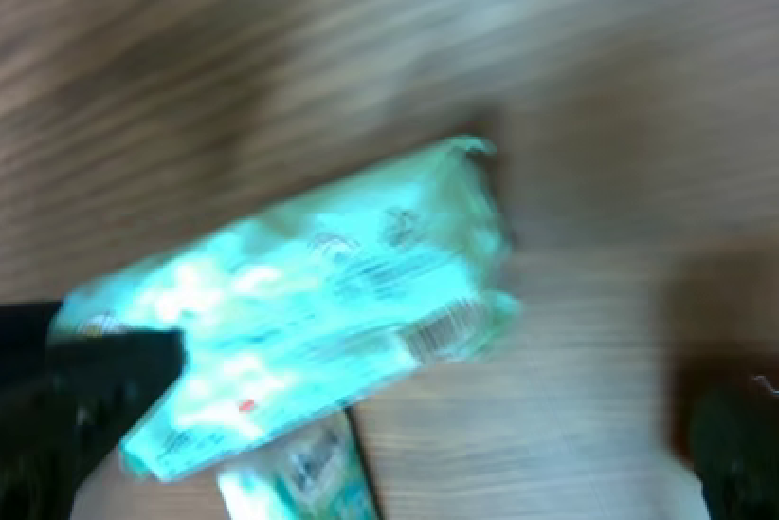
Does the hand's line of travel pass the small teal pack at [336, 293] at a distance of 0.4 in or less? True or false?
false
how much further forward from the gripper tips to the small teal pack at [336, 293]
Tell me briefly.
About 2.3 in, forward only.
